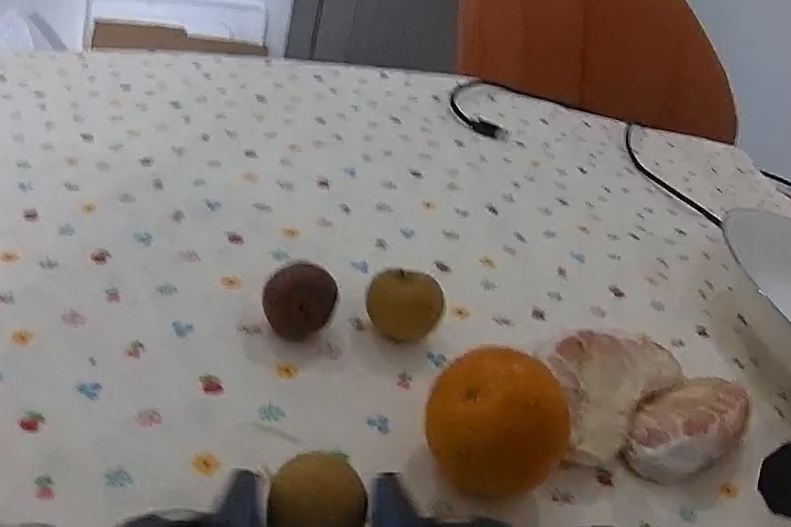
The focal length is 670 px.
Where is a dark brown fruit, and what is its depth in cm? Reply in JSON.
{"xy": [298, 300], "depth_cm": 22.0}
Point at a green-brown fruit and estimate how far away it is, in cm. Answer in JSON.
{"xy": [405, 303], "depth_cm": 22.8}
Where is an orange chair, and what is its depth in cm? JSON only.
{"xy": [590, 31], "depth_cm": 67.8}
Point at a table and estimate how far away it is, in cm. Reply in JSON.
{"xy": [113, 201], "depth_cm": 28.4}
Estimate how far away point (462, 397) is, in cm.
17.7
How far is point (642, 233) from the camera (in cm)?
35.6
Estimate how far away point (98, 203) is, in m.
0.280
